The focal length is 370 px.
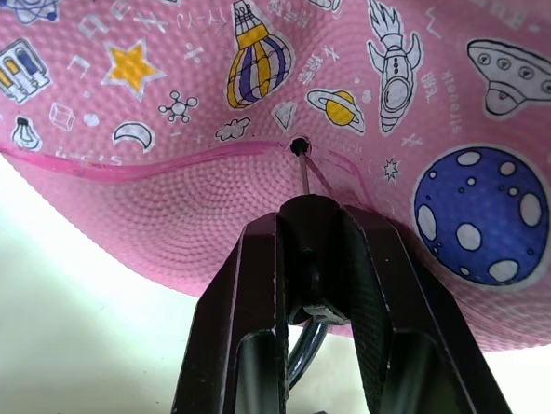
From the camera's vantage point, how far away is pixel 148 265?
4.06 inches

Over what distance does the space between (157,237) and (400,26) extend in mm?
78

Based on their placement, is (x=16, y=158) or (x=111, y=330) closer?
(x=16, y=158)

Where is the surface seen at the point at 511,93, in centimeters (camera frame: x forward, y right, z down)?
(5.8, 3.8, -1.8)

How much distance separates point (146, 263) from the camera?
0.336 feet

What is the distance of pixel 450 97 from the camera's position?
0.216ft

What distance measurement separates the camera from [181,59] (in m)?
0.07

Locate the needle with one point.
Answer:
[302,170]

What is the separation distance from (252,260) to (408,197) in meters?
0.04

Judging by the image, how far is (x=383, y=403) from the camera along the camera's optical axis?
0.07 metres

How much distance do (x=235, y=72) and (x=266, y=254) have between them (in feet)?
0.14

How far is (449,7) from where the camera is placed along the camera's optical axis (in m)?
0.06

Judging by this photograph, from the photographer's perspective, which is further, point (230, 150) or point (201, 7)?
point (230, 150)

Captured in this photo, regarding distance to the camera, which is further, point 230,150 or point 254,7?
point 230,150

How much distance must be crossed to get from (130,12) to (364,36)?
49mm

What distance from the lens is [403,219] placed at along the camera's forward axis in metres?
0.08

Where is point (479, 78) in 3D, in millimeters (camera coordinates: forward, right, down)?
(61, 35, -22)

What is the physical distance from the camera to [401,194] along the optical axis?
0.08m
